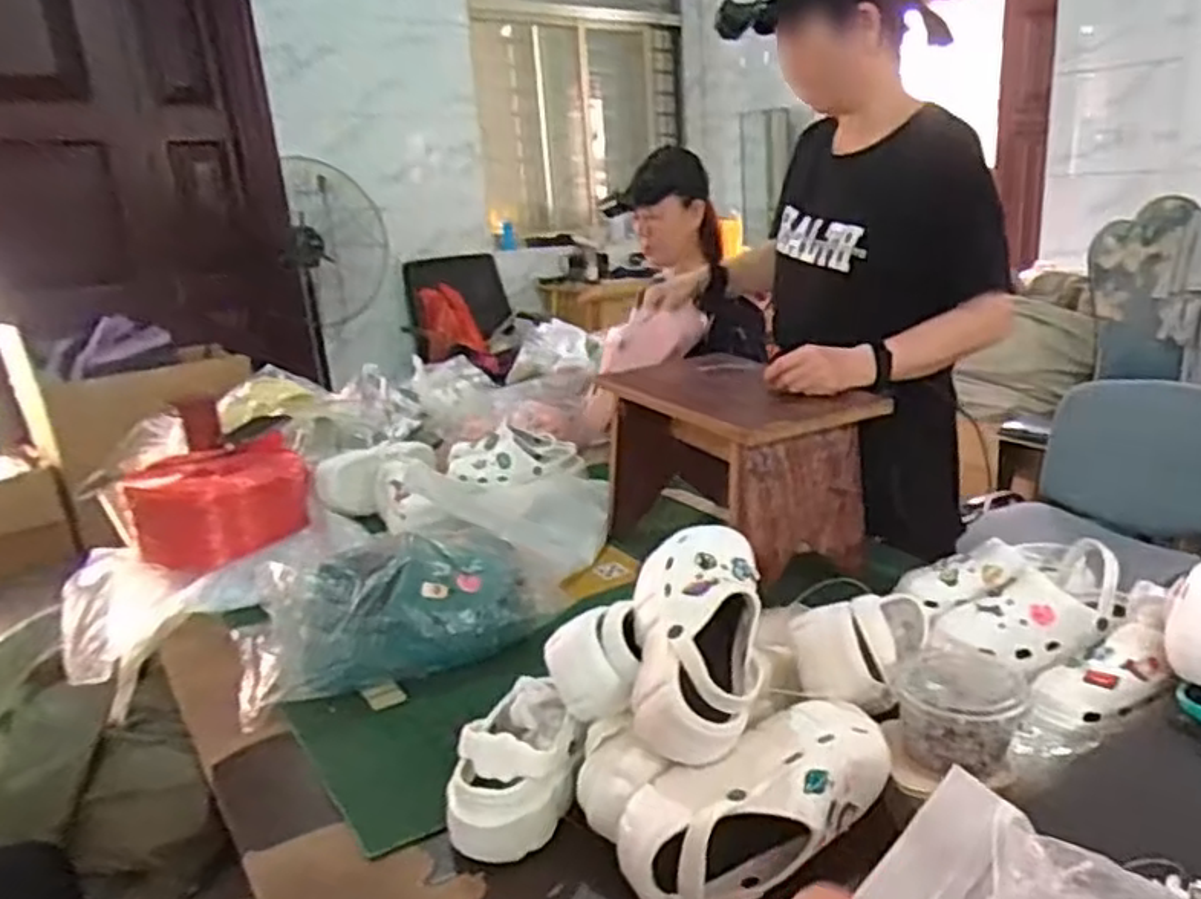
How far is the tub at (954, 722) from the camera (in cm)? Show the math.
Edges: (940, 647), (940, 776)
Real span ≈ 11.5 cm
Span in the image = 776 − 647 = 129 px
Focal length ≈ 900 px
Depth = focal length × real span / span in the image = 900 × 11.5 / 129 = 80.2 cm
